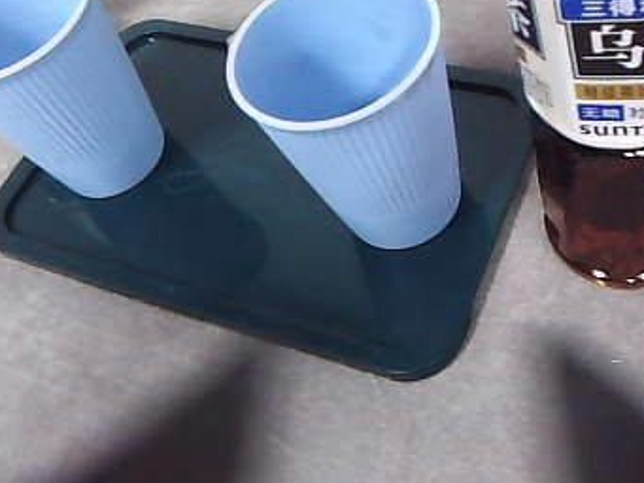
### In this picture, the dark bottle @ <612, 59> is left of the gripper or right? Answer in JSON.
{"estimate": "right"}

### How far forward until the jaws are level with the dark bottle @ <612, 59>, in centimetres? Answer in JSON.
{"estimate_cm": 13.0}

